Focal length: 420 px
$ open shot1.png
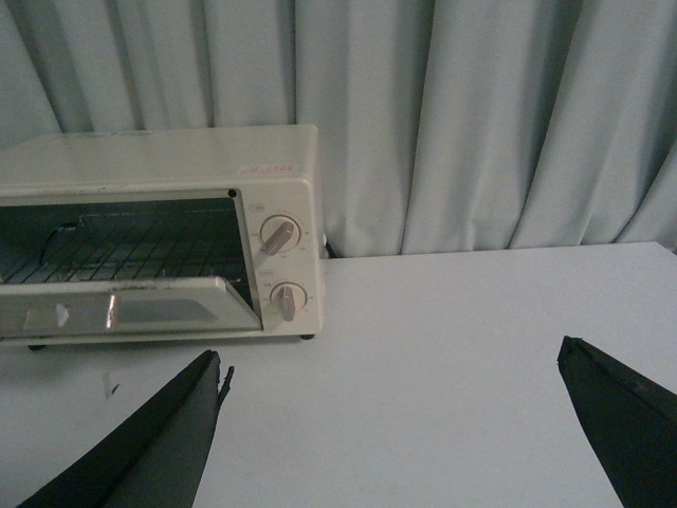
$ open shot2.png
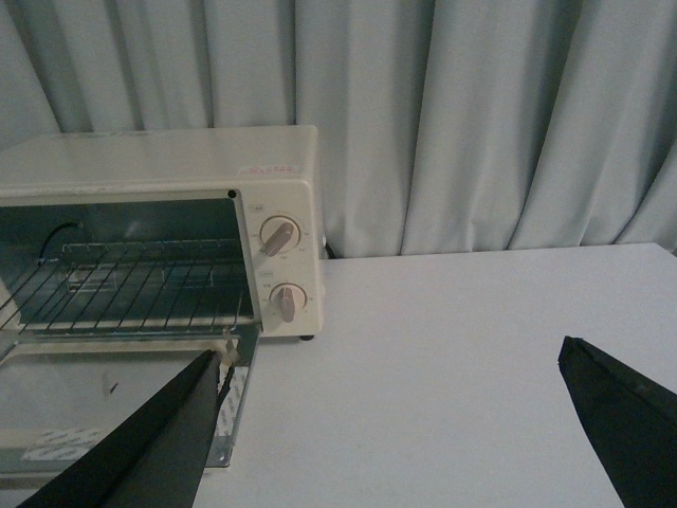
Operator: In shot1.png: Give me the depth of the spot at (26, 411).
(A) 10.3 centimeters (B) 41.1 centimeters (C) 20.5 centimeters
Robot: (B) 41.1 centimeters
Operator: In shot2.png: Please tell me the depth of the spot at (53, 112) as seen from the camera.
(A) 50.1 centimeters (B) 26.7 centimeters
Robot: (A) 50.1 centimeters
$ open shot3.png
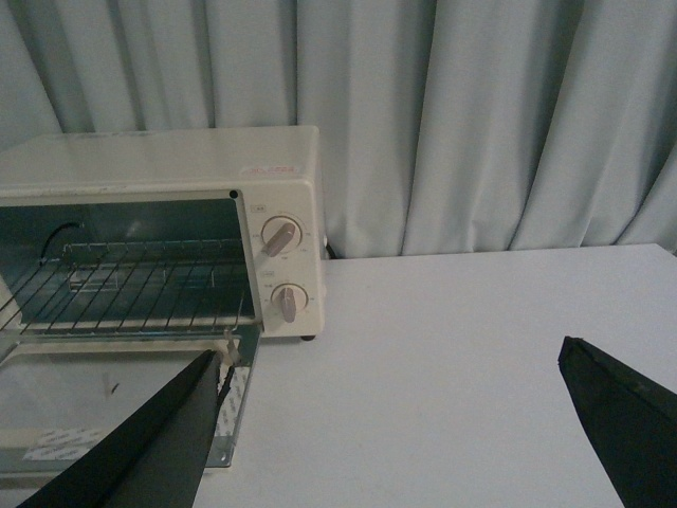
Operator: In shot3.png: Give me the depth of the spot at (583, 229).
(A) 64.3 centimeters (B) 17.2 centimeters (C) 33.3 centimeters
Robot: (A) 64.3 centimeters
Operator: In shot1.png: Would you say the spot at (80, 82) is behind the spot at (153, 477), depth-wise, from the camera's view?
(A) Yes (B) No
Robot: (A) Yes
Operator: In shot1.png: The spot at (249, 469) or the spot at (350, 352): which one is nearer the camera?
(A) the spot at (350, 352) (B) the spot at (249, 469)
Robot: (B) the spot at (249, 469)
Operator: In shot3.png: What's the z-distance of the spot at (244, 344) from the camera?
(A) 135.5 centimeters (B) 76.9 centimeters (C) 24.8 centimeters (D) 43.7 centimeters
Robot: (D) 43.7 centimeters
